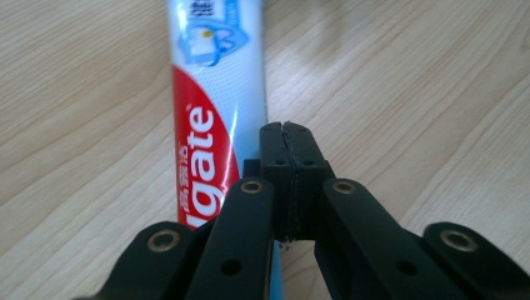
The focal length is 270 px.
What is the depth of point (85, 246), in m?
0.12
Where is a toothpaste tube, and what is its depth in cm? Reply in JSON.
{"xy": [214, 25], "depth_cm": 11.8}
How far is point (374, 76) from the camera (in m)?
0.15
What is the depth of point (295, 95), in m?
0.15
